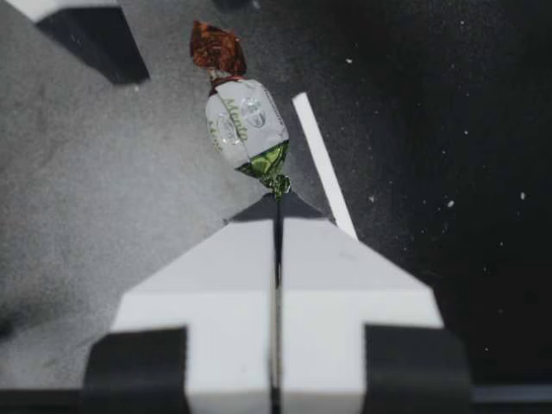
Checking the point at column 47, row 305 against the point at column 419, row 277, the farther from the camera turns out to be the point at column 47, row 305.
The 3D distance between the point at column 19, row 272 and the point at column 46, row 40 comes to 180 mm.
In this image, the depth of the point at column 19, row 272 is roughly 426 mm.
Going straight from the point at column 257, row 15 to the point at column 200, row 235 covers 151 mm.
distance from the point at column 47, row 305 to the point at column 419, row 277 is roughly 275 mm
